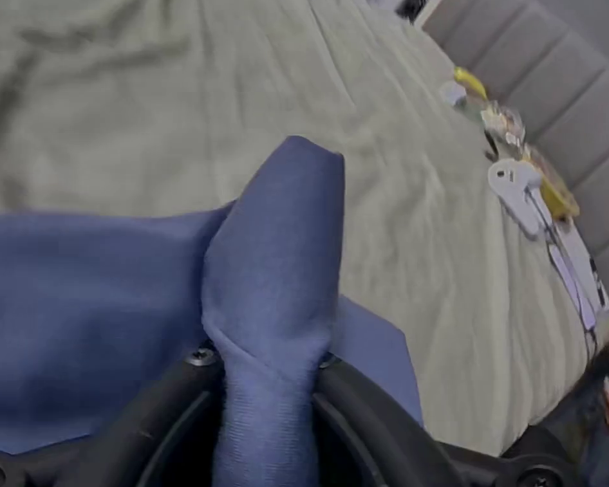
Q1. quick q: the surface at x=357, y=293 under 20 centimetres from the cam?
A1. No

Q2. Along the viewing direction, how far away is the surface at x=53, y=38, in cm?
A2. 20.7 centimetres

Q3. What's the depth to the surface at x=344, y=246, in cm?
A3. 26.9 centimetres

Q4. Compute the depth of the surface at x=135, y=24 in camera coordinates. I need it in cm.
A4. 27.3 centimetres

